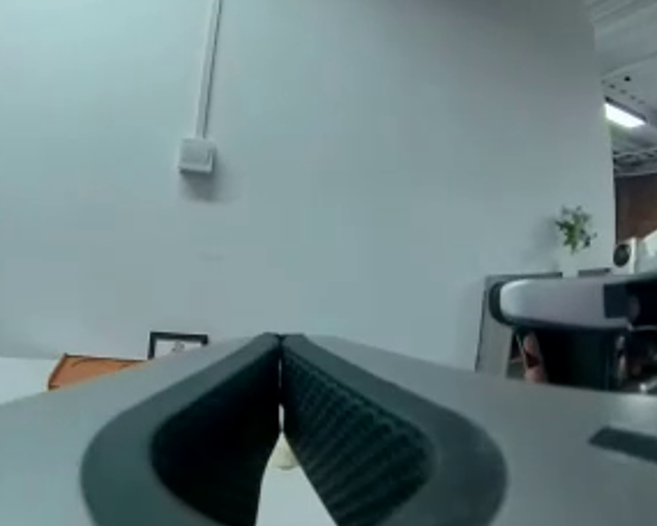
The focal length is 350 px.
distance from the surface at (381, 224) to the surface at (176, 8): 90.1 cm
more remote of the surface at (104, 337) and the surface at (515, 241): the surface at (515, 241)
the surface at (356, 3) z-depth: 95.1 cm
depth offset the surface at (381, 224) relative to the surface at (254, 123): 17.9 cm
farther object (the surface at (176, 8) | the surface at (547, 167)): the surface at (547, 167)
